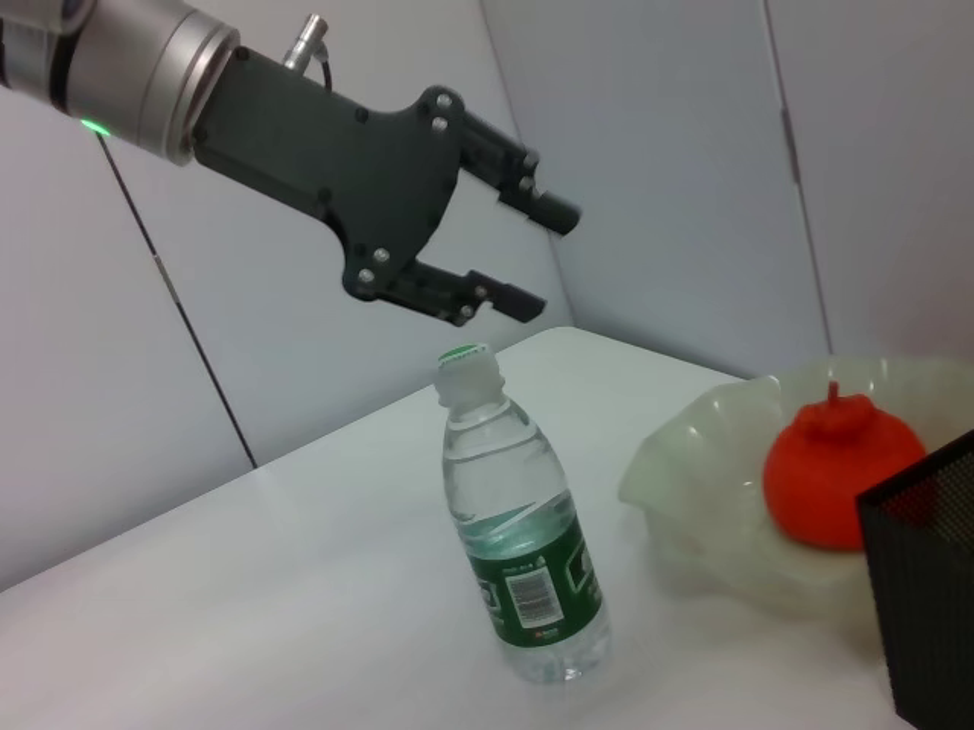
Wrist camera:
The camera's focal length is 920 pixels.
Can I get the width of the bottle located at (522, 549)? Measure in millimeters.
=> around 59 mm
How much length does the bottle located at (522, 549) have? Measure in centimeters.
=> around 18.0 cm
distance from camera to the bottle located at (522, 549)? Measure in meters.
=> around 0.438 m
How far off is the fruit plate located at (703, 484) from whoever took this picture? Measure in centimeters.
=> around 55.6 cm
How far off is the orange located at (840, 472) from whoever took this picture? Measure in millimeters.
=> around 483 mm
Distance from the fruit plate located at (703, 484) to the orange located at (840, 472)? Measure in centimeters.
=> around 9.2 cm
